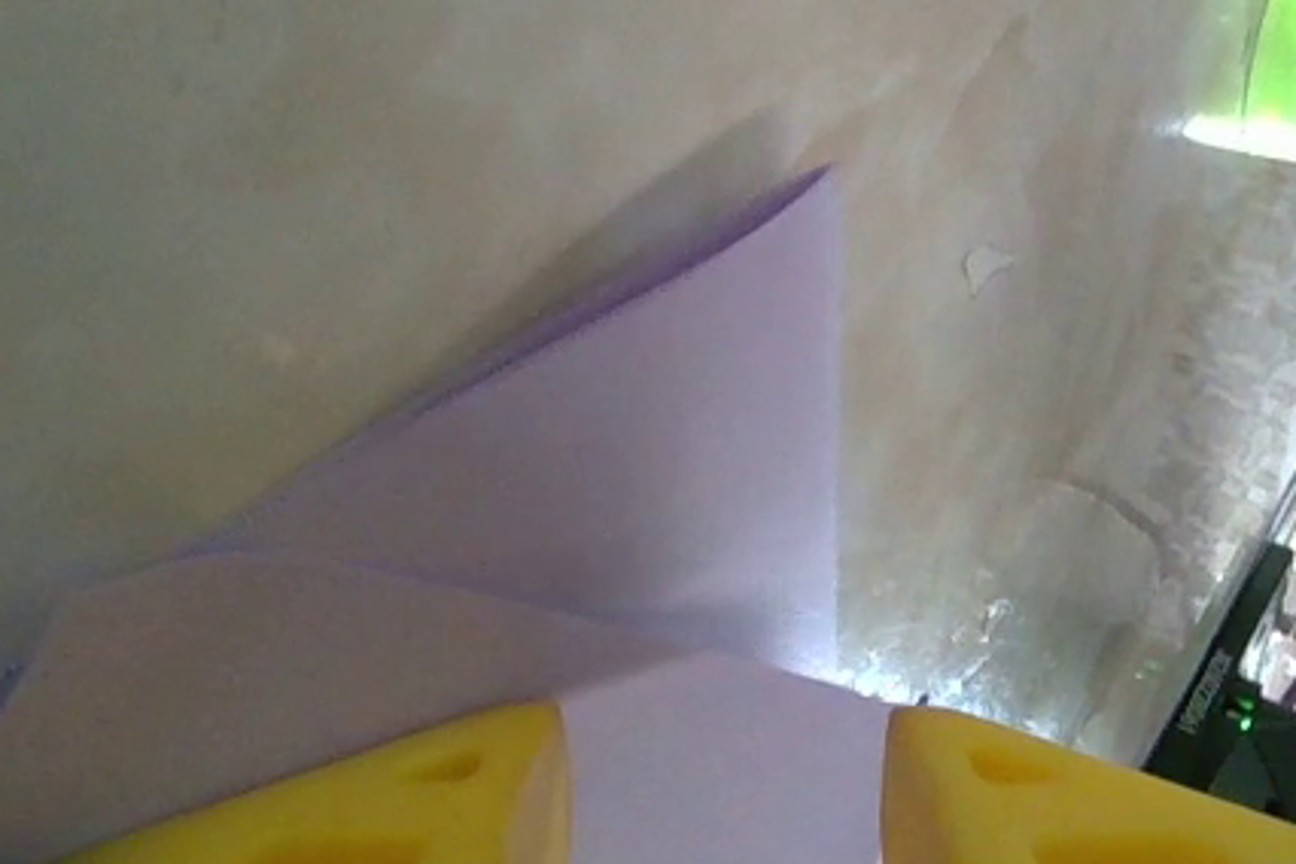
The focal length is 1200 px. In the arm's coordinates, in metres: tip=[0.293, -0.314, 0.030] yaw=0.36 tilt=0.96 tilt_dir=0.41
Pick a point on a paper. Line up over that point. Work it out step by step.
Paper: pixel (643, 470)
Going straight down, the gripper lands at: (585, 691)
Offset right in the image ~ 0.010 m
Offset up in the image ~ 0.016 m
Image right, in the arm's axes = (cos(yaw), sin(yaw)) = (cos(0.36), sin(0.36)) = (0.936, 0.352)
Image up, in the arm's axes = (-sin(yaw), cos(yaw)) = (-0.352, 0.936)
Move = offset right * image right + offset up * image up = 0.010 * (0.936, 0.352) + 0.016 * (-0.352, 0.936) = (0.004, 0.018) m
Target = tip + move = (0.293, -0.314) + (0.004, 0.018) = (0.297, -0.296) m
Distance to move = sqrt(0.004**2 + 0.018**2) = 0.018 m
Lined up before the move (within 0.02 m)? 0.018 < 0.02, so yes
